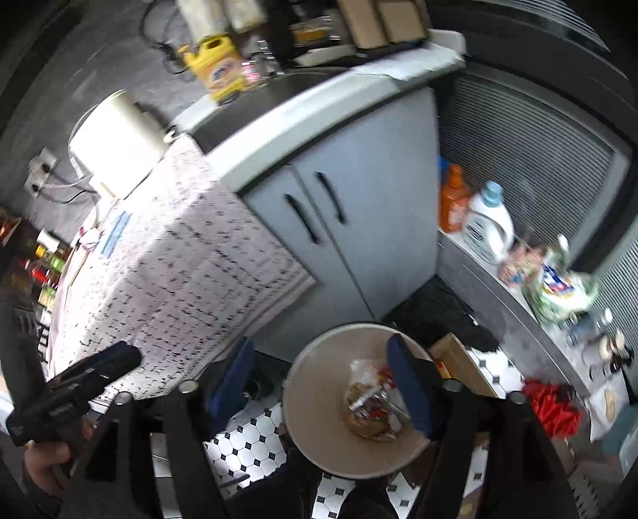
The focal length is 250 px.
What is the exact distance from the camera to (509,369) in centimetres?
72.9

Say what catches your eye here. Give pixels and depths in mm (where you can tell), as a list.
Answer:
- trash (373, 403): 473 mm
- grey cabinet (359, 208): 470 mm
- red bag (552, 407)
- patterned white cloth (180, 260): 318 mm
- cardboard box (459, 363): 556 mm

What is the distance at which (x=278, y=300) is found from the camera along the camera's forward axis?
494 millimetres

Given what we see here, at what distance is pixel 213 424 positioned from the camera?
0.06 meters

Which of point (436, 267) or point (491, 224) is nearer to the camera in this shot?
point (491, 224)

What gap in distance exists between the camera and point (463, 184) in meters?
0.56

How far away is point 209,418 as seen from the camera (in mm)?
63

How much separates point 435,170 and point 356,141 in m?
0.27

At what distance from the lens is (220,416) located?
67mm

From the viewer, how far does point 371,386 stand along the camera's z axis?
49.2 centimetres

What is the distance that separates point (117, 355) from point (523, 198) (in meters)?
0.79

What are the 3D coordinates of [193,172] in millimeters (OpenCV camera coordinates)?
(-189, -154, 315)

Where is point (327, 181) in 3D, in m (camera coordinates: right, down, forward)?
(0.014, -0.149, 0.380)

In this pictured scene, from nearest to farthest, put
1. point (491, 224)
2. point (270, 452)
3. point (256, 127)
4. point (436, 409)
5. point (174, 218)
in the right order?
point (436, 409)
point (174, 218)
point (256, 127)
point (491, 224)
point (270, 452)

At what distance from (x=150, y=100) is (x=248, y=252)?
66.7 cm

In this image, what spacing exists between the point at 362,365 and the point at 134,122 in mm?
791

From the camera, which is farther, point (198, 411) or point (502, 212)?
point (502, 212)

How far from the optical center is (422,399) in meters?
0.07
